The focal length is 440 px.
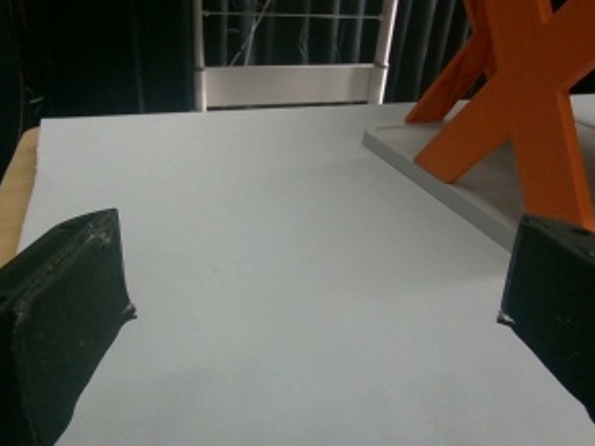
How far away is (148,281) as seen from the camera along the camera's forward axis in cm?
20.4

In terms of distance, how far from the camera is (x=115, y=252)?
9.2cm

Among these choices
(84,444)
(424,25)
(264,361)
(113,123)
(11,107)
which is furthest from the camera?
(424,25)

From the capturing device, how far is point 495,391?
0.17m

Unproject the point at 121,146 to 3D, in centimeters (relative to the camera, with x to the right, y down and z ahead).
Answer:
(-13.9, -6.1, 34.1)

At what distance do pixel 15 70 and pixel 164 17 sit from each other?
1.633ft

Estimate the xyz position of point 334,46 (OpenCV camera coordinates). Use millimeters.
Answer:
(146, -714, 1786)

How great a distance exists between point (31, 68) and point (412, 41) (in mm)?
1498

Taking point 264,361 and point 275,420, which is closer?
point 275,420

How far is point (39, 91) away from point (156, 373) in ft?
5.14

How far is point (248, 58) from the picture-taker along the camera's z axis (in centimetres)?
172.1

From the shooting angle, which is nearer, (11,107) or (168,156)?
(168,156)

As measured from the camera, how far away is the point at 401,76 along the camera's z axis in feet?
6.59

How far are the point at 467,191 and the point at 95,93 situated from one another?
1507 mm

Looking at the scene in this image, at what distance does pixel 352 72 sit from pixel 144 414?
172.4cm

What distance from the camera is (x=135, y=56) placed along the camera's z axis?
1452 millimetres

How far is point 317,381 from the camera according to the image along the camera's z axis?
0.536 feet

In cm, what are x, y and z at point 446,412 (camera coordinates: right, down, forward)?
(5.2, 6.6, 15.7)

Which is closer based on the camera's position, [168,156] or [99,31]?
[168,156]

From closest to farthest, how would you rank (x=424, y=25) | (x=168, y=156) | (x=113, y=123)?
(x=168, y=156) < (x=113, y=123) < (x=424, y=25)

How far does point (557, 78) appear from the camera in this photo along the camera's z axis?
211 mm

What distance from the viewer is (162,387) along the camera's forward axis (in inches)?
6.10

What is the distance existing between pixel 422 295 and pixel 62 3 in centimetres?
155.3
